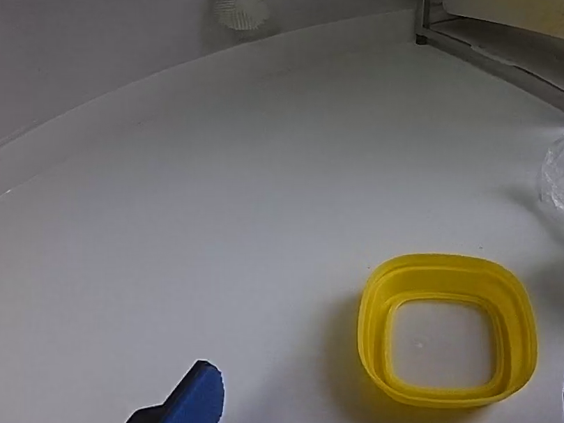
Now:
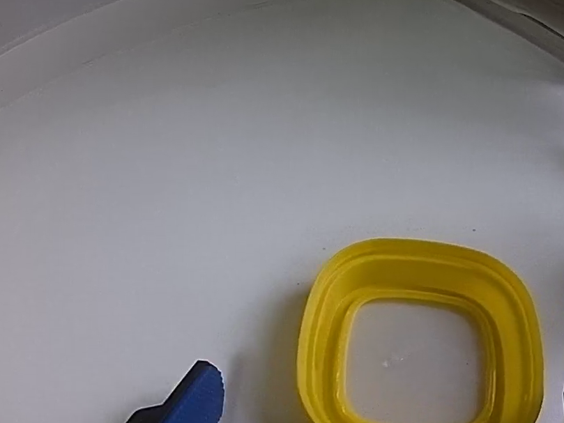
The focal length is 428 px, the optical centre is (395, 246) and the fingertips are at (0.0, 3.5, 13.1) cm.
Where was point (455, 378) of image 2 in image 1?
[474, 354]
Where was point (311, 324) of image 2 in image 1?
[365, 318]
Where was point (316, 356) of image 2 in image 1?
[369, 344]
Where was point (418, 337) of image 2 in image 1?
[444, 326]
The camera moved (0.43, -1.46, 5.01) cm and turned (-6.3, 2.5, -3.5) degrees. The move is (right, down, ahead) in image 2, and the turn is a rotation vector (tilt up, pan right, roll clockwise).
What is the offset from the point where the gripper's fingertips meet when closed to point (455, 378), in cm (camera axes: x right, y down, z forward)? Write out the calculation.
Same point in image 1: (474, 354)
Lens distortion: small
Without the rotation = (474, 354) rotated by (6.3, -2.5, 3.5) degrees = (448, 308)
Parallax in y = 308 − 378 = -70 px
Pixels from centre = 308 − 246 = 62 px
Depth = (focal length × move down − pixels from centre × move ahead) ÷ parallax = (428 × (-1.46) − 62 × 5.01) ÷ (-70) = (-624.88 − 310.62) ÷ (-70) = -935.5 ÷ (-70) = 13.4 cm
Right of the camera ≈ 2.0 cm
Down from the camera ≈ 4.3 cm
Offset = (right, down, depth) − fingertips = (2.0, 4.3, 13.4) − (0.0, 3.5, 13.1) = (2.0, 0.8, 0.3) cm
Between the fingers? maybe
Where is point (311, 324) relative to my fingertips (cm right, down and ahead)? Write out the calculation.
Same point in image 1: (365, 318)
Lens distortion: small
Without the rotation = (365, 318) rotated by (6.3, -2.5, 3.5) degrees = (344, 268)
Parallax in y = 268 − 324 = -56 px
Pixels from centre = 268 − 246 = 22 px
Depth = (focal length × move down − pixels from centre × move ahead) ÷ parallax = (428 × (-1.46) − 22 × 5.01) ÷ (-56) = (-624.88 − 110.22) ÷ (-56) = -735.1 ÷ (-56) = 13.1 cm
Right of the camera = (x − centre x) × depth ÷ focal length = (311 − 395) × 13.1 ÷ 428 = -2.6 cm
Down from the camera = (y − centre y) × depth ÷ focal length = (324 − 246) × 13.1 ÷ 428 = 2.4 cm
Offset = (right, down, depth) − fingertips = (-2.6, 2.4, 13.1) − (0.0, 3.5, 13.1) = (-2.6, -1.1, 0.0) cm
Between the fingers? maybe
